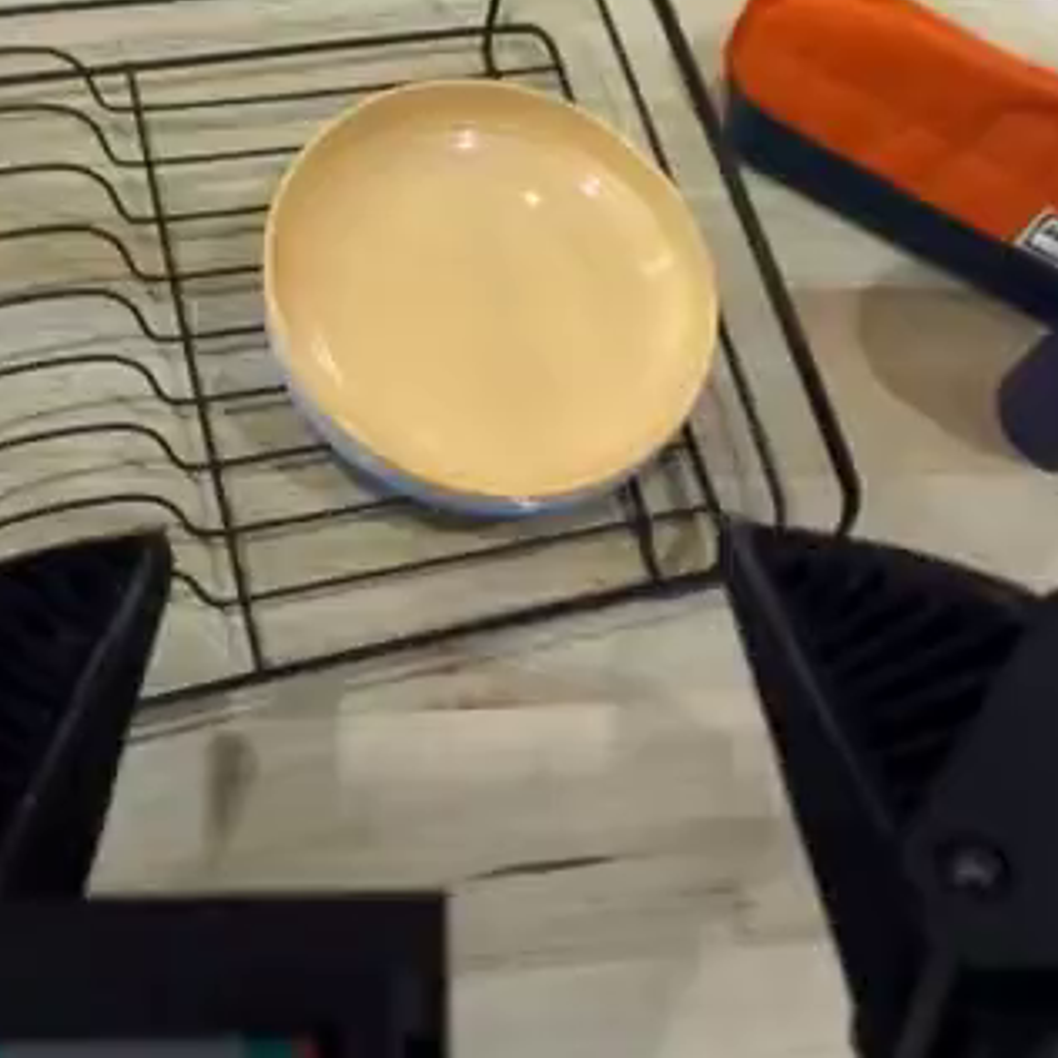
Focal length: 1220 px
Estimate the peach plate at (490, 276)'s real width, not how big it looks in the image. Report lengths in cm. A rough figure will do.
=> 17 centimetres
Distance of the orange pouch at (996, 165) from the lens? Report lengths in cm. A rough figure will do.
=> 52 centimetres
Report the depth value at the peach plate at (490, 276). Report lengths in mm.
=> 485 millimetres
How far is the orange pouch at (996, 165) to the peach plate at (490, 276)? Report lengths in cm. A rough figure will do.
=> 23 centimetres
